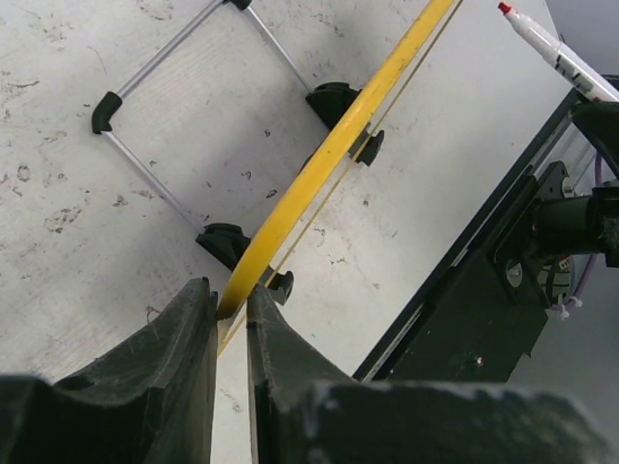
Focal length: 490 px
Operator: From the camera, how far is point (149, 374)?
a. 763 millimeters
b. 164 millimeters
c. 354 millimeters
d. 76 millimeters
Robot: d. 76 millimeters
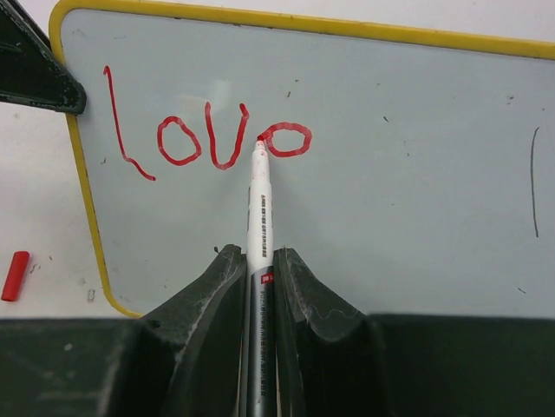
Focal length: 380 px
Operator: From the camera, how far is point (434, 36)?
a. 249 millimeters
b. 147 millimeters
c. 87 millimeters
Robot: b. 147 millimeters
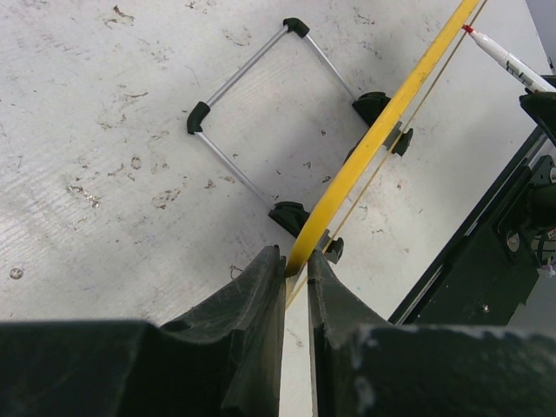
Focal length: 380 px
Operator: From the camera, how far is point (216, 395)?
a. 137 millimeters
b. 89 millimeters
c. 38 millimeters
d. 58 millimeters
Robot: d. 58 millimeters
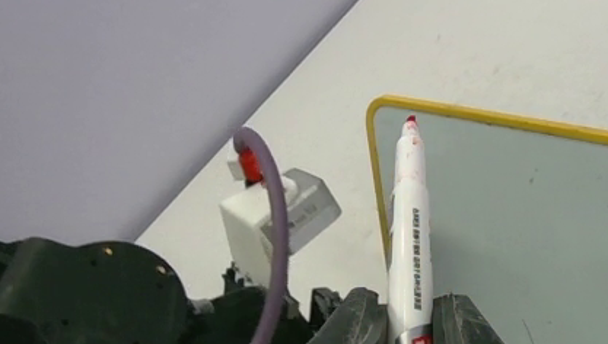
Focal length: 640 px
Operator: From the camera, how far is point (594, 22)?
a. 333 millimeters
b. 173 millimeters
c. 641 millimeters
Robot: c. 641 millimeters
